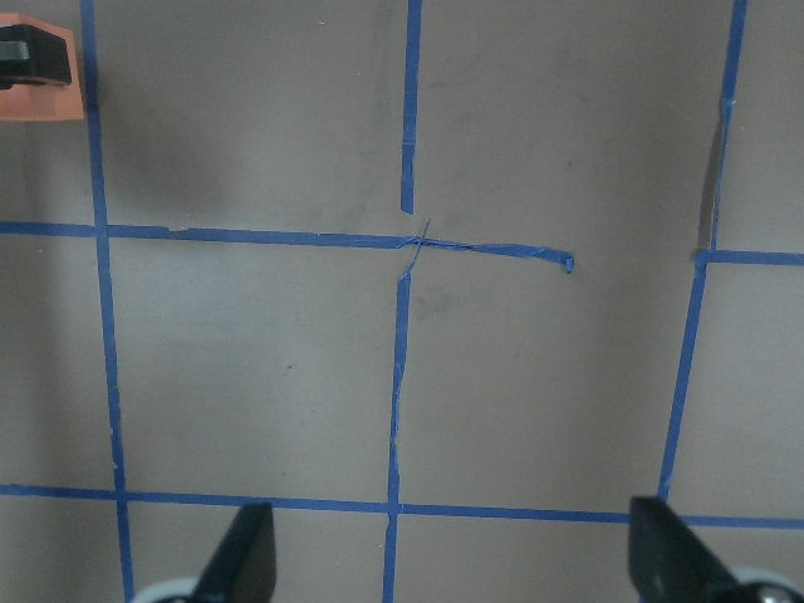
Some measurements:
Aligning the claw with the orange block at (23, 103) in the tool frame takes 267 millimeters to the left and 166 millimeters up.
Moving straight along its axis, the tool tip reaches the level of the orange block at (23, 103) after 240 millimeters.
